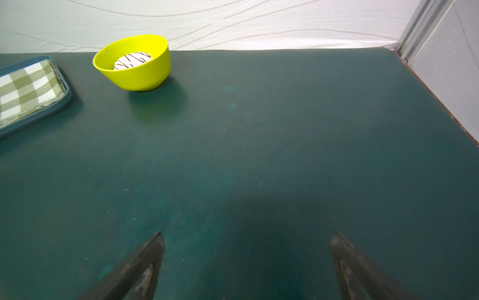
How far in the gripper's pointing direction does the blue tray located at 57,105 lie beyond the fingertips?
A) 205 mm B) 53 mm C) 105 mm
A
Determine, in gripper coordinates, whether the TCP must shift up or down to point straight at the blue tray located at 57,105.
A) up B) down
A
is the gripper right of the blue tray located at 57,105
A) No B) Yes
B
